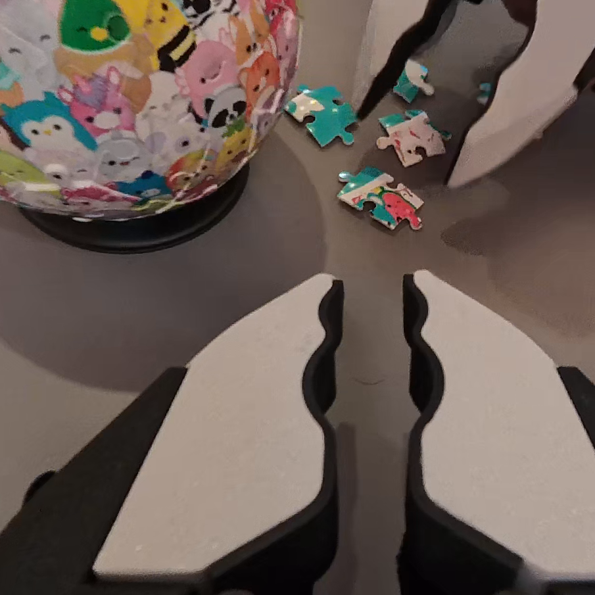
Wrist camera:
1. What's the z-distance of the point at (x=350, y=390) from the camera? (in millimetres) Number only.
189
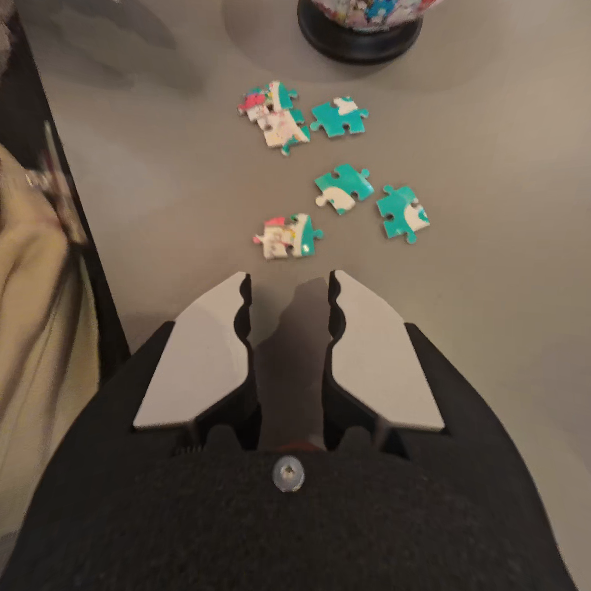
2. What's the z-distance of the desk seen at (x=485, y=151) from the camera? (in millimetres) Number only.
174
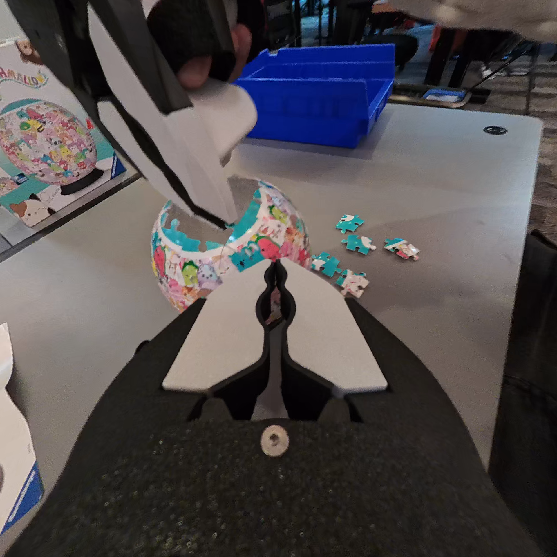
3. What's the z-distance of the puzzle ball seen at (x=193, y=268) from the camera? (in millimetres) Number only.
140
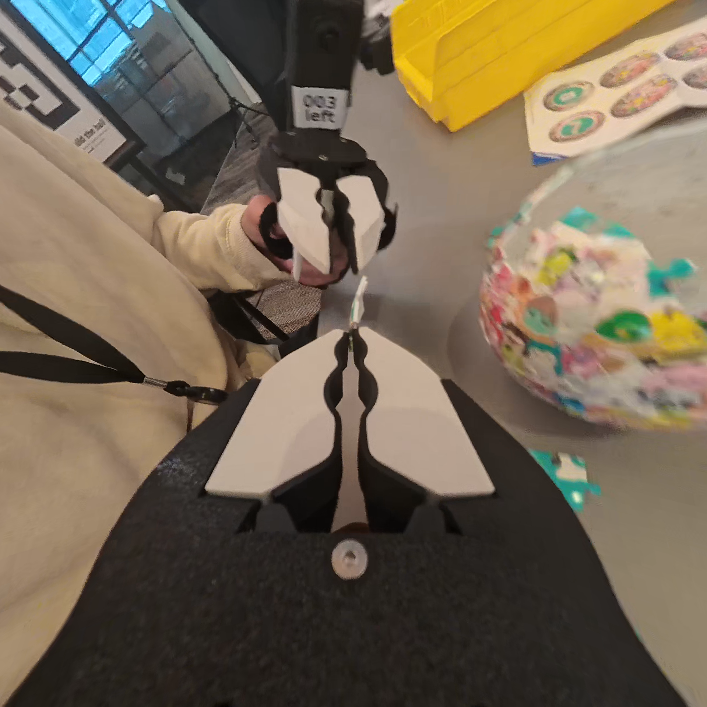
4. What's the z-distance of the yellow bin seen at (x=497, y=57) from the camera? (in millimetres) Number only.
331
